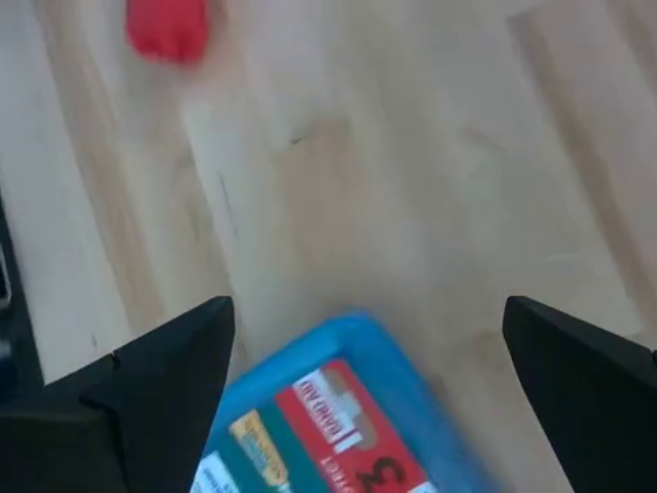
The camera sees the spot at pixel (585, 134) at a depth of twenty centimetres.
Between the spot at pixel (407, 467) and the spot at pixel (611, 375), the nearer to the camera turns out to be the spot at pixel (611, 375).
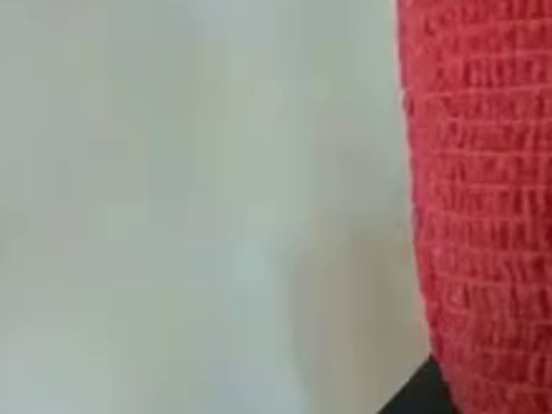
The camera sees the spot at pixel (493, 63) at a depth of six centimetres.
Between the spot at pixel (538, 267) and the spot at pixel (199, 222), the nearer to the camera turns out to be the spot at pixel (538, 267).
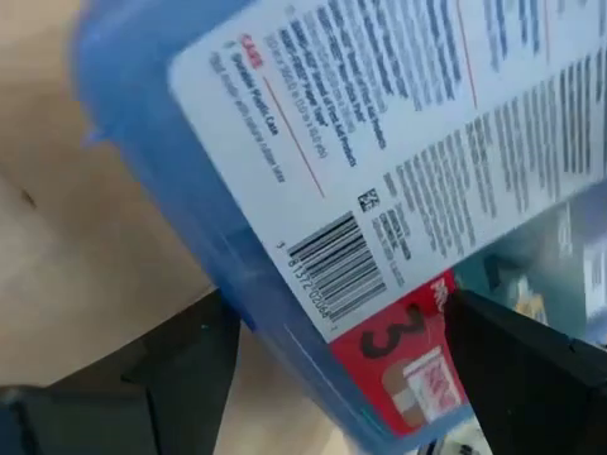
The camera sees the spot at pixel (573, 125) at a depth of nine centimetres.
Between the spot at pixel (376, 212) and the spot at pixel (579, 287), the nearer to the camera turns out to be the spot at pixel (376, 212).
